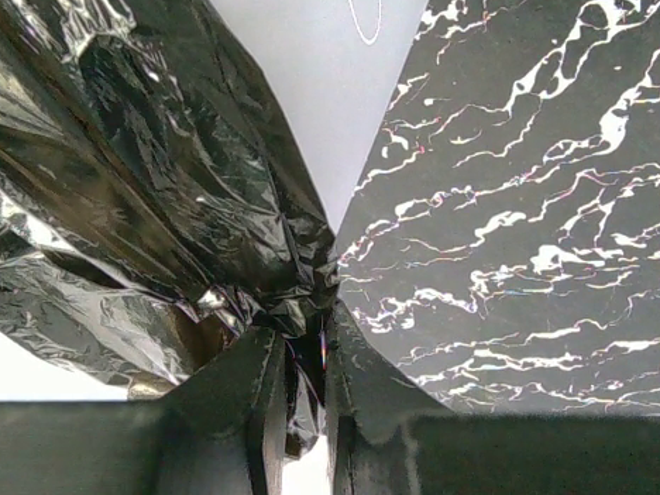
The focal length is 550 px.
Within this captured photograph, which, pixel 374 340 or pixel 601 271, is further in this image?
pixel 374 340

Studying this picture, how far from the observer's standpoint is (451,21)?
0.346 meters

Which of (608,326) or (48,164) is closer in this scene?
(48,164)

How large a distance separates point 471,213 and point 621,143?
5.29 inches

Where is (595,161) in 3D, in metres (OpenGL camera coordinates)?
(0.182, 0.059, -0.379)

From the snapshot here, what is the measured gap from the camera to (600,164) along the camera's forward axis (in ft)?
1.243

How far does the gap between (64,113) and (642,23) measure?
308 mm

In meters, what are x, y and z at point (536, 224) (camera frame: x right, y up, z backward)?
(0.166, 0.018, -0.446)

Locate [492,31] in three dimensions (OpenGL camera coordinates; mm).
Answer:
(101, 134, -340)

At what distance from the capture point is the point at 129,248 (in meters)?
0.130

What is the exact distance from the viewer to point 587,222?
16.57 inches

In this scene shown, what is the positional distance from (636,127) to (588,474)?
37.3cm

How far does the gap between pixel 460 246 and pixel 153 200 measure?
41.1cm

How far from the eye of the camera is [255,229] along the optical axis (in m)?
0.129

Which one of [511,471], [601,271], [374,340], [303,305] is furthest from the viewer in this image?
[374,340]

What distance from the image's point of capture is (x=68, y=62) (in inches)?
4.33

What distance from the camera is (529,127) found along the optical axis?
1.248 ft

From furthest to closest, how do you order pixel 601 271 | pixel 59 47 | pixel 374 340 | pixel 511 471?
pixel 374 340 > pixel 601 271 > pixel 59 47 > pixel 511 471

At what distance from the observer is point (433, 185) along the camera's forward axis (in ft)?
1.515

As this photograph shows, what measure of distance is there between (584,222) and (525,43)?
0.508ft

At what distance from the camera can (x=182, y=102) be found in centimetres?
11.8

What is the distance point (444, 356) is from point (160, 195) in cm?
58.8

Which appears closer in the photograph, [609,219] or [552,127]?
[552,127]
